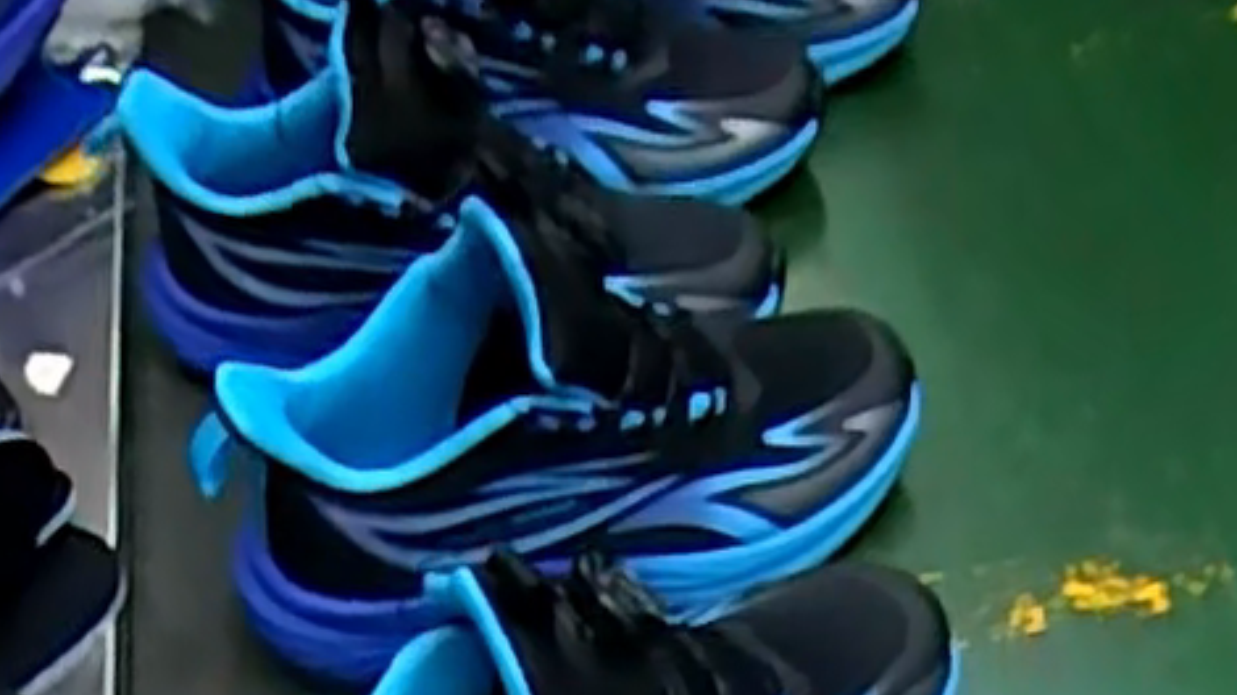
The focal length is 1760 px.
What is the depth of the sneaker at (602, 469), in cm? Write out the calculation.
Edge pixels: (208, 488), (896, 332)
Physical size parallel to the image plane ≈ 22.2 cm
Apparent size = √((896 − 208)² + (488 − 332)²) = 705 px
Depth = focal length × physical size / apparent size = 1760 × 22.2 / 705 = 55.4 cm
